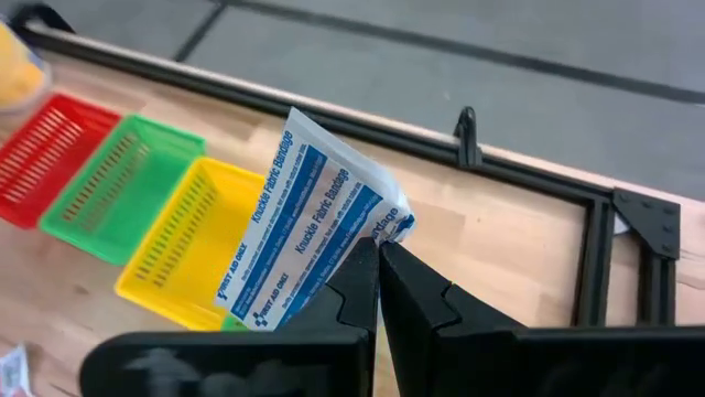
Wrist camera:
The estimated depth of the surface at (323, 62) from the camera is 159.8 cm.
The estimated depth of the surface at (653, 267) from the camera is 35.2 cm.
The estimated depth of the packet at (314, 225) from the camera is 12.2 cm.
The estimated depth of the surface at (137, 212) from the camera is 42.1 cm.
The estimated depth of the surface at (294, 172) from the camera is 12.2 cm.
